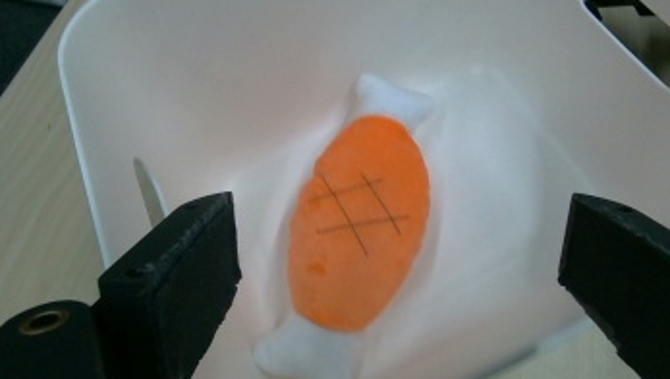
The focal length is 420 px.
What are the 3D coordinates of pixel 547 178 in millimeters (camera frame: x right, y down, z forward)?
(143, -7, 272)

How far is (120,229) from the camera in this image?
0.139 meters

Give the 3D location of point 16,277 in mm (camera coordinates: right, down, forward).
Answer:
(-206, 57, 284)

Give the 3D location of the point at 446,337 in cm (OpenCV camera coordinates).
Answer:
(6.6, 8.7, 24.4)

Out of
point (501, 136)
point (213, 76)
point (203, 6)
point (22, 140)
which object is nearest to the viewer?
point (203, 6)

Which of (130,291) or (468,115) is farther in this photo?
(468,115)

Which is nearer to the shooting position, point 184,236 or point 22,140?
point 184,236

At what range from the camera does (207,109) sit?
24.0cm

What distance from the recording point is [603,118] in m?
0.239

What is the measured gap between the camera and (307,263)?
0.754 ft

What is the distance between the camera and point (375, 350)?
24.1 cm

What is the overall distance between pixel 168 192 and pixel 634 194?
25.5 cm

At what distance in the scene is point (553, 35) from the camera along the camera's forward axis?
0.825 ft

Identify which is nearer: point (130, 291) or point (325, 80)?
point (130, 291)

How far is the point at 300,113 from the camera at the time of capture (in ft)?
0.924

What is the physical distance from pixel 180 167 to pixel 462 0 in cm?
20.2

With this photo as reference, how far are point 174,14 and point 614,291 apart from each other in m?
0.196

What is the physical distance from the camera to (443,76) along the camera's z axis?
307 millimetres

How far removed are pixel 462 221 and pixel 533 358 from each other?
0.297 ft

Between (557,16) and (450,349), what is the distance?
0.686 ft

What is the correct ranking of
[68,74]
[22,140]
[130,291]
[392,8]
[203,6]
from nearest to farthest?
[130,291] < [68,74] < [203,6] < [392,8] < [22,140]

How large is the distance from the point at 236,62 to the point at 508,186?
187 millimetres

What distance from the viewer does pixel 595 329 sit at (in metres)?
0.239
